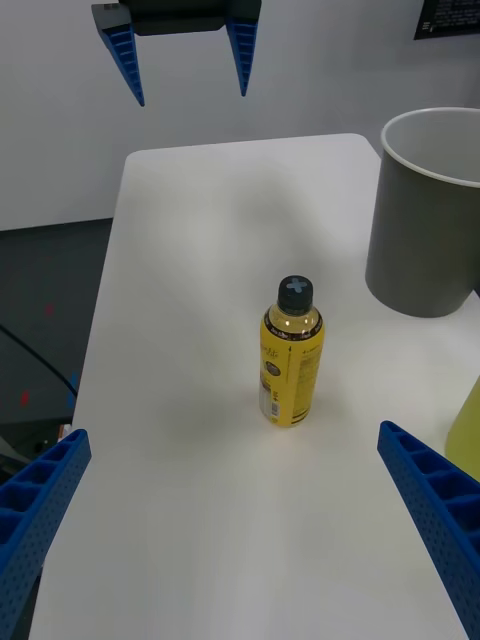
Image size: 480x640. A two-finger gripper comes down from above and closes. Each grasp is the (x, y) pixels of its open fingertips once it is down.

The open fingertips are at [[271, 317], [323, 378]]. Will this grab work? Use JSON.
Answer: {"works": false, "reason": "finger_hits_object"}

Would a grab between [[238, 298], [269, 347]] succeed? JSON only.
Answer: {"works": false, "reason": "misses"}

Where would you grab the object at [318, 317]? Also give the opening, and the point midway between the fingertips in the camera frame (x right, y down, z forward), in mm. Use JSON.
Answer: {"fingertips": [[251, 307], [332, 301]], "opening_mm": 76, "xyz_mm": [53, -17, 367]}

